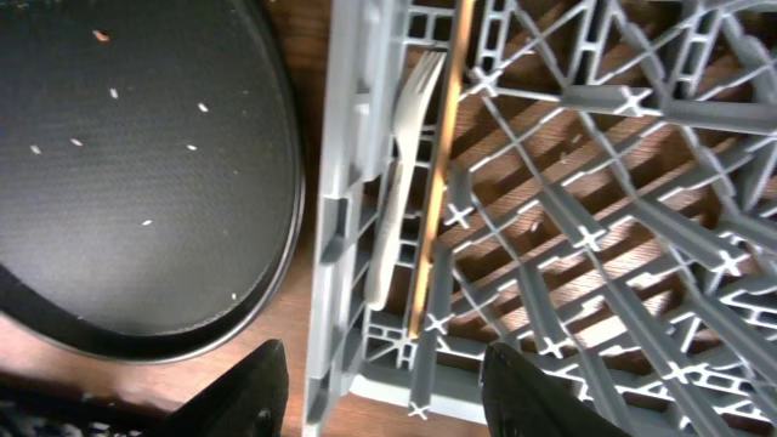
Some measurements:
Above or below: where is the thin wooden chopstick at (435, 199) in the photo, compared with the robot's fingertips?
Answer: above
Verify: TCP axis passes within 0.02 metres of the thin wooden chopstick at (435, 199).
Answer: no
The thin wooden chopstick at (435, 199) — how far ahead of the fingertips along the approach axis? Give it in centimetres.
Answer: 14.8 centimetres
